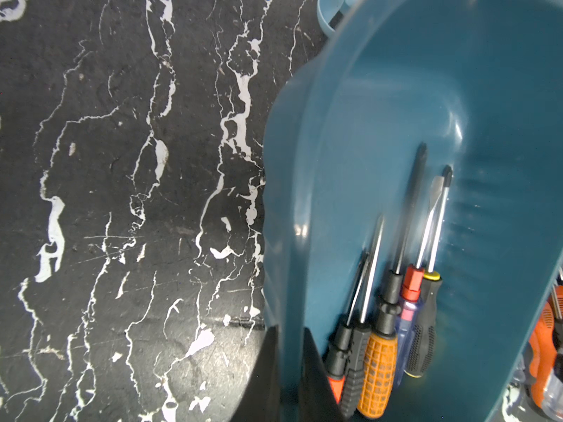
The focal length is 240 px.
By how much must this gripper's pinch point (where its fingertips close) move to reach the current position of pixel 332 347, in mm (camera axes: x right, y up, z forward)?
(30, -39, 65)

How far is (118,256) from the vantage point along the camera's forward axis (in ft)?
0.552

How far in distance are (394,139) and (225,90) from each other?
4.97 inches

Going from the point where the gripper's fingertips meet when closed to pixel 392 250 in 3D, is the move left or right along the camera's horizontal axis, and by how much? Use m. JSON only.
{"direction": "right", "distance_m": 0.075}

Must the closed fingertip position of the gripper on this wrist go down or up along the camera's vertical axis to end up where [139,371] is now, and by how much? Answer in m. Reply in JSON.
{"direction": "down", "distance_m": 0.056}

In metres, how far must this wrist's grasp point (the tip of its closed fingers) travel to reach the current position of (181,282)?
0.111

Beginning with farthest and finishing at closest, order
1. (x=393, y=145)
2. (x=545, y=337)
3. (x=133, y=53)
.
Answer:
1. (x=545, y=337)
2. (x=133, y=53)
3. (x=393, y=145)

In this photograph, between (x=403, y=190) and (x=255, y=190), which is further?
(x=255, y=190)

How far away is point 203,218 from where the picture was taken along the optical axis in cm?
17.8

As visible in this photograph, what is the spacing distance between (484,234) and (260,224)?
155mm

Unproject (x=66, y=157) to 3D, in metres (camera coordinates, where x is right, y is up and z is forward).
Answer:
(-0.141, 0.033, 0.162)

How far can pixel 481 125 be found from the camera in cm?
14.7

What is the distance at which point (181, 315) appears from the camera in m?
0.176

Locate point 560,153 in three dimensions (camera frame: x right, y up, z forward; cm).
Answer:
(14.9, 2.9, 11.8)

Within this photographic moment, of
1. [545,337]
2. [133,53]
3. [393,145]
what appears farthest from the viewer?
[545,337]

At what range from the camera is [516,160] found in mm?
135

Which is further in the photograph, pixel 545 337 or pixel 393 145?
pixel 545 337

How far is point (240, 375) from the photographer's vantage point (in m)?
0.184

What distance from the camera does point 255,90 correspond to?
7.23 inches

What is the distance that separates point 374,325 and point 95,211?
0.205 metres

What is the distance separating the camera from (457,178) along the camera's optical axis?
0.161 metres

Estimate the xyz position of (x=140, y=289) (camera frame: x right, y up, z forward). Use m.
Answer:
(-0.098, -0.052, 0.171)

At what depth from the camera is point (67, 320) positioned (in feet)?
0.536

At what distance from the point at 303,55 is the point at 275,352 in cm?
19.9

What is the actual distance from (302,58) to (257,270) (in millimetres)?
164

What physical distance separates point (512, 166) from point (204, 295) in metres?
0.219
